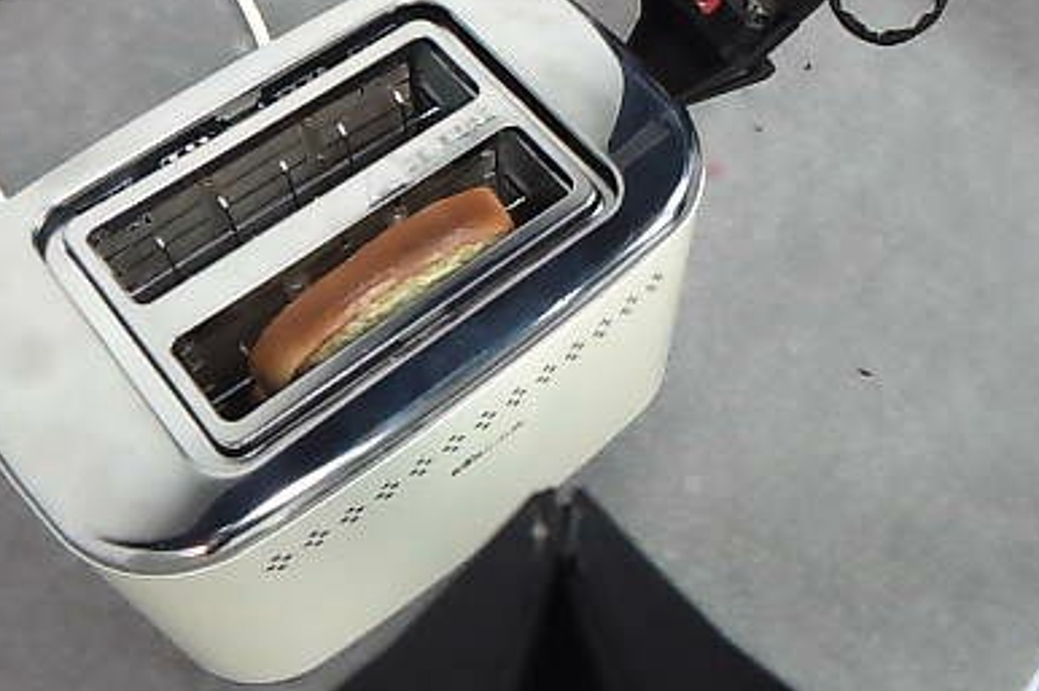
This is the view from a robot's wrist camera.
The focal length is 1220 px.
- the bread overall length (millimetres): 100
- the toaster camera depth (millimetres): 357
